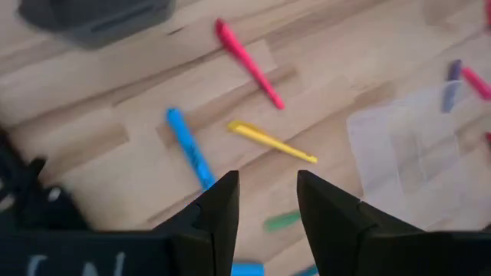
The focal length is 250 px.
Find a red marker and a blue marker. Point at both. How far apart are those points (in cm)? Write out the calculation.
Red marker: pixel (231, 43), depth ≈ 30.4 cm
Blue marker: pixel (176, 121), depth ≈ 28.7 cm
Gap in the image plane ≈ 11.5 cm
Depth gap = 30.4 - 28.7 = 1.7 cm
Total distance = √(gap in the image plane² + depth gap²) = √(11.5² + 1.7²) = 11.6 cm
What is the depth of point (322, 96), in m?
0.35
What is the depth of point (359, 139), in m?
0.37
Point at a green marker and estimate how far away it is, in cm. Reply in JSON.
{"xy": [280, 221], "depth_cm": 34.6}
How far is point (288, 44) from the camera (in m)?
0.33
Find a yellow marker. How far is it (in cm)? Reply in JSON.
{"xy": [239, 126], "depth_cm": 31.3}
